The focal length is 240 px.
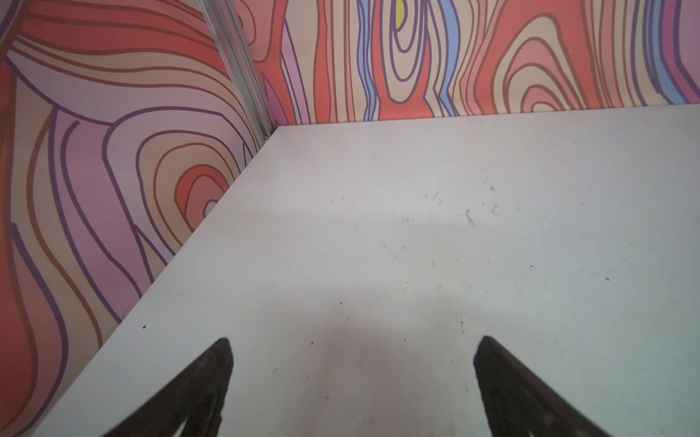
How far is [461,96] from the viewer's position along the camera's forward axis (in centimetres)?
39.5

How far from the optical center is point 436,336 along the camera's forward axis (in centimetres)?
17.3

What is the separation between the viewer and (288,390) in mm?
164

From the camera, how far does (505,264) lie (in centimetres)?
20.2

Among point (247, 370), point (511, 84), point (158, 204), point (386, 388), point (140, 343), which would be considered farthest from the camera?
point (511, 84)

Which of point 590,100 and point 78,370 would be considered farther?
point 590,100

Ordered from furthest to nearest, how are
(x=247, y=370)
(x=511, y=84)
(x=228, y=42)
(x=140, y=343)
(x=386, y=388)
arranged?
1. (x=228, y=42)
2. (x=511, y=84)
3. (x=140, y=343)
4. (x=247, y=370)
5. (x=386, y=388)

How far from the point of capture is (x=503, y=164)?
28.7 cm

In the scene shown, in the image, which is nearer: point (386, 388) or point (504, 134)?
point (386, 388)

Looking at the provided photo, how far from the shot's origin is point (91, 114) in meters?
0.25

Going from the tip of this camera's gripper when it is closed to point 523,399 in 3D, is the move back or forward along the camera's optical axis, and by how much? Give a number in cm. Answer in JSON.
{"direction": "back", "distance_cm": 2.4}

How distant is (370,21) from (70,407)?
49.8 cm

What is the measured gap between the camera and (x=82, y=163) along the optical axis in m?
0.24

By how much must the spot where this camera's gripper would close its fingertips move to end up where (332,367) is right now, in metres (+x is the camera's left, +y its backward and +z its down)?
(0.013, -0.076, 0.048)

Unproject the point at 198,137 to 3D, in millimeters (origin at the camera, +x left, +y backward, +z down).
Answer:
(230, -366, -109)

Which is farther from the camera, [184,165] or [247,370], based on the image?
[184,165]

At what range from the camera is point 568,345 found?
0.515 feet

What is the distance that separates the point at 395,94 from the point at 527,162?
0.754 ft

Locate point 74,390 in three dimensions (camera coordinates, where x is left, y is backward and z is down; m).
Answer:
(0.213, -0.187, 0.126)

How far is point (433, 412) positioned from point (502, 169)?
24.3cm

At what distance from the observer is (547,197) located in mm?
243

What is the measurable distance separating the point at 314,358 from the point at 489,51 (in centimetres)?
42.7

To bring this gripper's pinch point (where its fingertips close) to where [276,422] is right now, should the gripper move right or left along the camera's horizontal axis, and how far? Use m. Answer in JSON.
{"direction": "left", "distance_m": 0.047}

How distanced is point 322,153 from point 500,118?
0.26m

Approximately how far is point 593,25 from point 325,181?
15.42 inches

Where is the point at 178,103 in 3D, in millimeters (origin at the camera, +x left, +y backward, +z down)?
(237, -334, -142)

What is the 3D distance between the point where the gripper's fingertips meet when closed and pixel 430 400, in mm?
92
